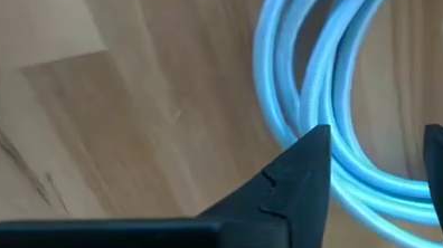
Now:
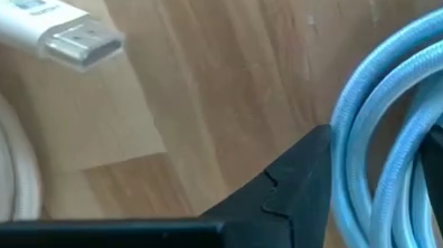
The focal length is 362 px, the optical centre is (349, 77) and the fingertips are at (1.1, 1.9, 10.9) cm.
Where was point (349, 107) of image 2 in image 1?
[278, 6]
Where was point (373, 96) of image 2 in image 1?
out of view
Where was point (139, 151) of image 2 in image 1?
[78, 49]
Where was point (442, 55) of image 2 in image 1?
out of view
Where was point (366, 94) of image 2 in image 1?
out of view
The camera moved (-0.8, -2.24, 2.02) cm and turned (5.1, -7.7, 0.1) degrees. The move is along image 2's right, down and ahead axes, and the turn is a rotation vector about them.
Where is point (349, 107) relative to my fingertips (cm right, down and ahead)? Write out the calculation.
Same point in image 1: (278, 6)
Lens distortion: small
Without the rotation = (278, 6) rotated by (-5.1, 7.7, -0.1) degrees = (328, 40)
Disparity in y = 40 - 107 = -67 px
Pixels from centre = 40 - 77 = -37 px
Depth = (focal length · move down - pixels from centre · move ahead) / disparity = (362 · (-2.24) - (-37) · 2.02) / (-67) = (-810.88 - (-74.74)) / (-67) = -736.14 / (-67) = 11.0 cm
Right of the camera = (x - centre x) · depth / focal length = (349 - 349) · 11.0 / 362 = 0.0 cm
Down from the camera = (y - centre y) · depth / focal length = (107 - 77) · 11.0 / 362 = 0.9 cm
From the fingertips = (right, down, depth) - fingertips = (0.0, 0.9, 11.0) - (1.1, 1.9, 10.9) = (-1.1, -1.0, 0.1) cm
Between the fingers? yes
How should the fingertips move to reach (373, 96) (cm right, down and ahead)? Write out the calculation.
Same point in image 1: out of view, so can't triangulate
Estimated depth ≈ 9.9 cm
Right of the camera = (x - centre x) · depth / focal length = (373 - 349) · 9.9 / 362 = 0.7 cm
Down from the camera = (y - centre y) · depth / focal length = (96 - 77) · 9.9 / 362 = 0.5 cm
From the fingertips = (right, down, depth) - fingertips = (0.7, 0.5, 9.9) - (1.1, 1.9, 10.9) = (-0.4, -1.4, -1.0) cm
Between the fingers? maybe
